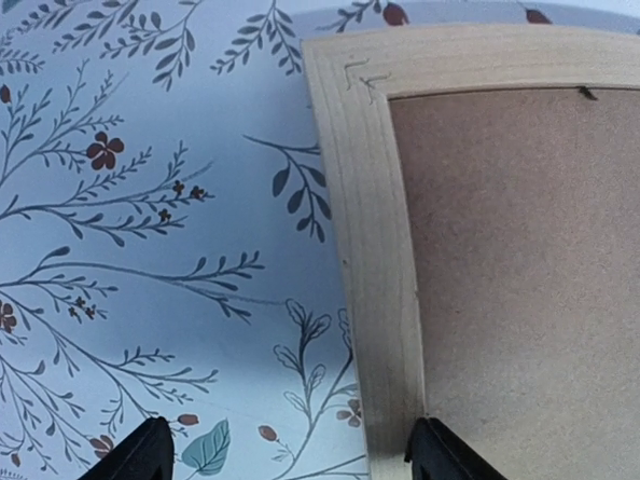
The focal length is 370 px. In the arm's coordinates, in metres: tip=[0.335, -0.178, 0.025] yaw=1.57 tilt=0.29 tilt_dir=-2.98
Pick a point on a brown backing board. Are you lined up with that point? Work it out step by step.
Brown backing board: at (522, 178)
Where the gripper would land: (297, 390)
Error right in the image ≈ 0.069 m
Error up in the image ≈ 0.073 m
Image right, in the arm's axes = (cos(yaw), sin(yaw)) = (cos(1.57), sin(1.57)) = (0.001, 1.000)
Image up, in the arm's axes = (-sin(yaw), cos(yaw)) = (-1.000, 0.001)
Move = error right * image right + error up * image up = 0.069 * (0.001, 1.000) + 0.073 * (-1.000, 0.001) = (-0.073, 0.069) m
Goal = tip + move = (0.335, -0.178) + (-0.073, 0.069) = (0.262, -0.109) m
Distance to move = sqrt((-0.073)^2 + 0.069^2) = 0.100 m
Lined up (within 0.02 m)? 0.100 >= 0.02, so no
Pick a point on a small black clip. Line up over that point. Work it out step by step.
Small black clip: at (586, 92)
Where the gripper would land: (297, 390)
Error right in the image ≈ 0.097 m
Error up in the image ≈ 0.104 m
Image right, in the arm's axes = (cos(yaw), sin(yaw)) = (cos(1.57), sin(1.57)) = (0.001, 1.000)
Image up, in the arm's axes = (-sin(yaw), cos(yaw)) = (-1.000, 0.001)
Move = error right * image right + error up * image up = 0.097 * (0.001, 1.000) + 0.104 * (-1.000, 0.001) = (-0.104, 0.097) m
Goal = tip + move = (0.335, -0.178) + (-0.104, 0.097) = (0.231, -0.081) m
Distance to move = sqrt((-0.104)^2 + 0.097^2) = 0.142 m
Lined up before moving (within 0.02 m)? 0.142 >= 0.02, so no
